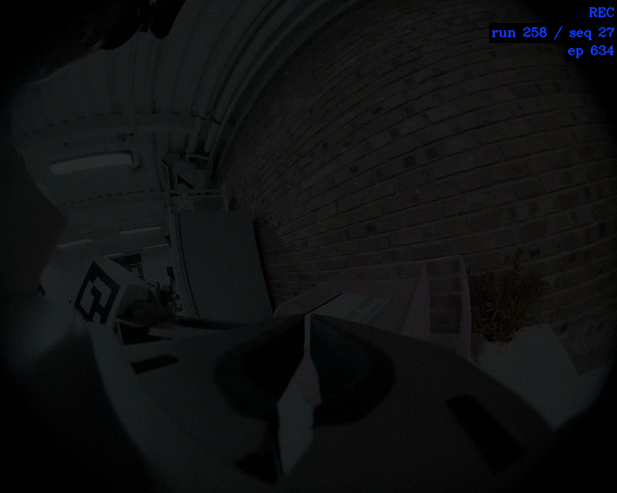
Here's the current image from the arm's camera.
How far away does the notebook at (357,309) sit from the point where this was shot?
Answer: about 0.271 metres
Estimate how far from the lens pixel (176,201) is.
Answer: about 1.049 metres
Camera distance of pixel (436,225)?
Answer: about 0.347 metres
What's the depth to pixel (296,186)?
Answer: about 0.725 metres
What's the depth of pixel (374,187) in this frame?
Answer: about 0.461 metres
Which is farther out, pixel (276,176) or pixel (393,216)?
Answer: pixel (276,176)
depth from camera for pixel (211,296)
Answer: about 0.728 metres
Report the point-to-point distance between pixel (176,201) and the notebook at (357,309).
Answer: about 1.632 metres
